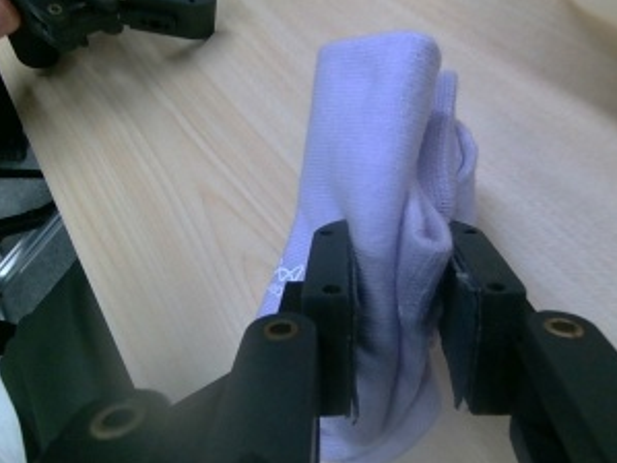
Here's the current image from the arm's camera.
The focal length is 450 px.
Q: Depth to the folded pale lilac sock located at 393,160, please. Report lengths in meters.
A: Depth: 0.089 m.
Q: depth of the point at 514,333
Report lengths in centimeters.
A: The point at 514,333 sits about 7.1 cm away.
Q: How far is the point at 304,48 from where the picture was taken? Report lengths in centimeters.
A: Looks like 20.4 cm.
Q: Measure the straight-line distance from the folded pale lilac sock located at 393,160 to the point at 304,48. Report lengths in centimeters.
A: About 13.5 cm, straight-line.
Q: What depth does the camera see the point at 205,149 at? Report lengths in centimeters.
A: Estimated at 21.6 cm.
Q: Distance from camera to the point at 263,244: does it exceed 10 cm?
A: Yes
